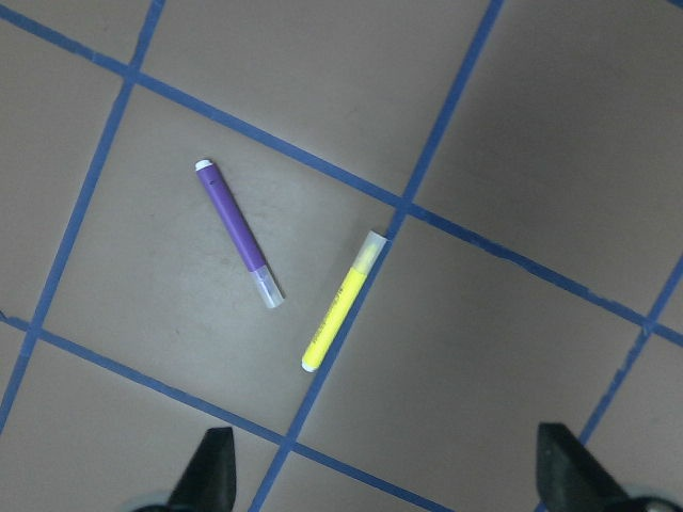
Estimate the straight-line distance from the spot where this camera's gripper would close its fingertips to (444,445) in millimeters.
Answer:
319

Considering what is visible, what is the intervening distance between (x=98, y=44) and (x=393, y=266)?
289 mm

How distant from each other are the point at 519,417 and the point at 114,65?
44.8 centimetres

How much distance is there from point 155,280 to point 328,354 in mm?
160

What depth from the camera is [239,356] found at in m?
0.430

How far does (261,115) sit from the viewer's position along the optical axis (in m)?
0.389

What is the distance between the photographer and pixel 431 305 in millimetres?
421

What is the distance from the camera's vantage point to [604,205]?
1.330 feet

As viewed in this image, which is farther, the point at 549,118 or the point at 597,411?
the point at 597,411

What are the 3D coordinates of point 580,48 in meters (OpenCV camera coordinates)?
(0.181, -0.160, 0.381)

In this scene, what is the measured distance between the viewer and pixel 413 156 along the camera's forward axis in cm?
39.6

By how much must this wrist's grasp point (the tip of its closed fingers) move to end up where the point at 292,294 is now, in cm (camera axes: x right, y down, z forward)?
(-5.7, -2.5, 25.8)

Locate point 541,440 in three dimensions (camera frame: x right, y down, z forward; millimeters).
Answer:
(57, 54, 143)

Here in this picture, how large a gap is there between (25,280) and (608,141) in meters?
0.494

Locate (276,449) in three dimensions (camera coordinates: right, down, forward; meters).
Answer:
(-0.063, 0.177, 0.448)

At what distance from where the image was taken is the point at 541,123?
39.2 centimetres

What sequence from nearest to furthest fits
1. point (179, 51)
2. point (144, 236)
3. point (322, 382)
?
point (179, 51), point (144, 236), point (322, 382)

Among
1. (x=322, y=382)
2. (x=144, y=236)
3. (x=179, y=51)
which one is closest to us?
(x=179, y=51)

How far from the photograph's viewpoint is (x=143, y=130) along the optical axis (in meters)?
0.391

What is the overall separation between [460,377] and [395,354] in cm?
6.2

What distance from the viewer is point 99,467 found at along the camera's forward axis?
450 mm

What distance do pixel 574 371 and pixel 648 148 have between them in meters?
0.197

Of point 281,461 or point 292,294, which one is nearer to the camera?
point 292,294

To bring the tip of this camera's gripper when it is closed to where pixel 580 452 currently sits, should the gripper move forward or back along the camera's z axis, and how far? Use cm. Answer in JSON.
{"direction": "back", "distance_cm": 3.6}

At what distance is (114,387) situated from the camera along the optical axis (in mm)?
434

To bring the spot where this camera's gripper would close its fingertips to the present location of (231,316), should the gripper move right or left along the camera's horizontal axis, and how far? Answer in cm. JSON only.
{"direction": "left", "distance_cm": 11.0}
